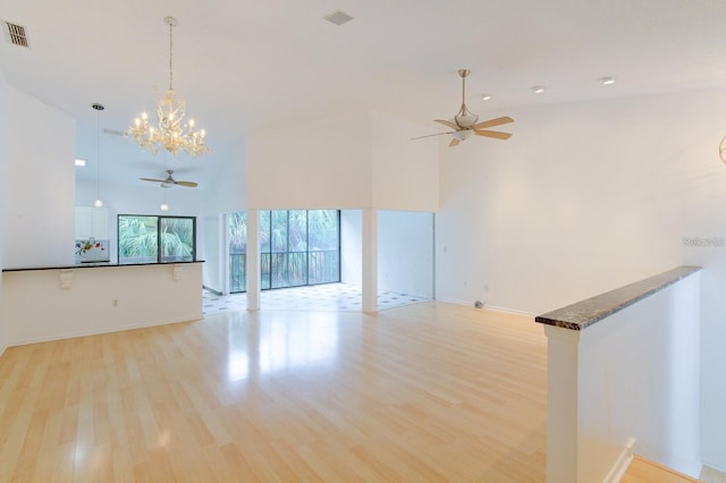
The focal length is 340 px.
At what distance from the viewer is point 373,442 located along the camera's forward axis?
2555 millimetres

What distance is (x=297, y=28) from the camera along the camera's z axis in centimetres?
350

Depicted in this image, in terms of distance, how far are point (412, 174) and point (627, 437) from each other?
5609mm

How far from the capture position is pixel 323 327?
5770 millimetres

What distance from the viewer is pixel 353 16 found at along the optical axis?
3.23 metres

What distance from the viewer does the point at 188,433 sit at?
104 inches

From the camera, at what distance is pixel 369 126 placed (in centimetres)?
632

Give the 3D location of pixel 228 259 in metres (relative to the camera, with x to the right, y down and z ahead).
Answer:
(-3.52, 0.46, 8.94)

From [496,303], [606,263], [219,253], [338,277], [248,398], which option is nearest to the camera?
[248,398]

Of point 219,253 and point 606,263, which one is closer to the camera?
point 606,263

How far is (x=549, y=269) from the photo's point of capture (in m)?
6.02

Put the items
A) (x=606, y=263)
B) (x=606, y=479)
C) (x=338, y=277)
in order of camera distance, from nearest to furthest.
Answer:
(x=606, y=479) < (x=606, y=263) < (x=338, y=277)

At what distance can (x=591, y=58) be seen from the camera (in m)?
3.86

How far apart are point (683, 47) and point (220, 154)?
25.9 feet

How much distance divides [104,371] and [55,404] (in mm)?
761

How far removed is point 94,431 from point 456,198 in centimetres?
665

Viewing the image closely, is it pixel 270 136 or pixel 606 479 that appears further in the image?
pixel 270 136

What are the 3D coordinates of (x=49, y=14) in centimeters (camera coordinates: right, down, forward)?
(-301, -218, 327)

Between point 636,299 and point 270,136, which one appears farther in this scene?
point 270,136

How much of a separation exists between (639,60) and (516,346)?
3.72 meters

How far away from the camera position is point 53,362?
13.4 feet

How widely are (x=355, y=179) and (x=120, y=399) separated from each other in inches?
186

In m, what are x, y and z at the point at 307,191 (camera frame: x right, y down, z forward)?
(-1.08, -0.99, 6.73)
